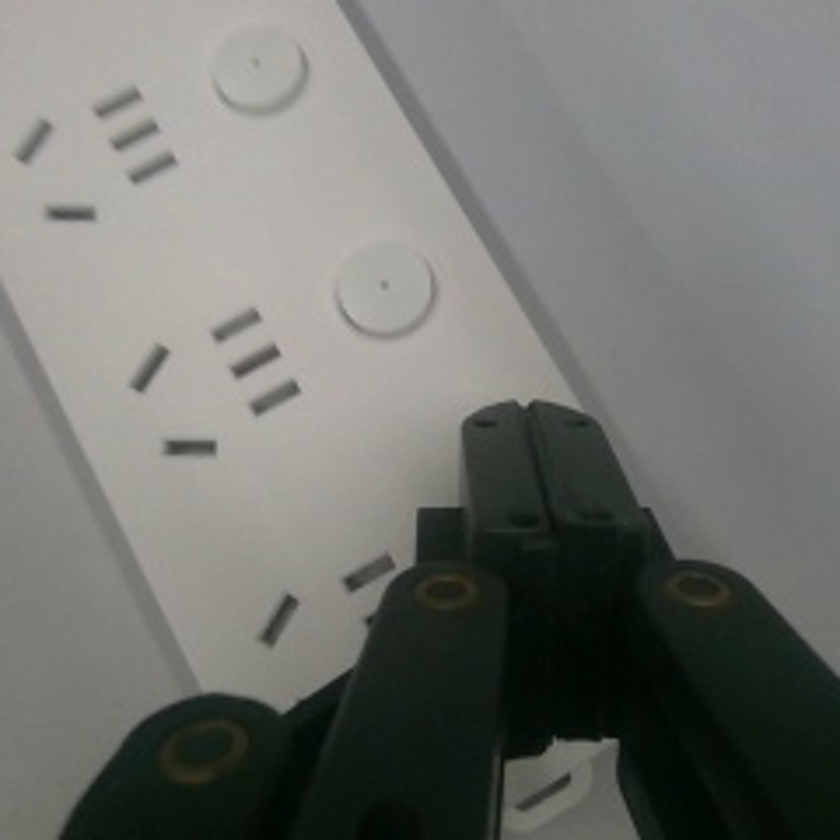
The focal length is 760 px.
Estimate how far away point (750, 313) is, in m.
0.146
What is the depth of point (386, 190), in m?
0.117
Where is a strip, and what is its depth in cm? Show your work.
Position in the image: (208, 299)
Opposite edges: (48, 367), (441, 175)
Size in the image = √((441 − 48)² + (367 − 175)²) = 437 px
Actual size ≈ 6.6 cm
Distance from the camera = focal length × actual size ÷ size in the image = 760 × 6.6 ÷ 437 = 11.5 cm
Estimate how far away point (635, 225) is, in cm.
14.9
